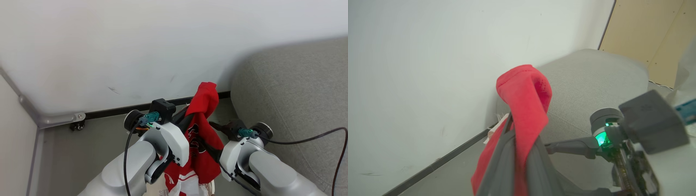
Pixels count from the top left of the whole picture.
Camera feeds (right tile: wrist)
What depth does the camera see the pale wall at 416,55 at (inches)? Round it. 15 inches
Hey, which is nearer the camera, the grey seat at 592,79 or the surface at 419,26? The surface at 419,26
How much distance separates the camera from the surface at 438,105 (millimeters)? 485 millimeters
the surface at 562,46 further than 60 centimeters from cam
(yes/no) Yes
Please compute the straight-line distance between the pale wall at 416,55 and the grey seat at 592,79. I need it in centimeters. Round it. 70 centimeters
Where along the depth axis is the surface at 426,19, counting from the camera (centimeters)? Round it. 36 centimeters
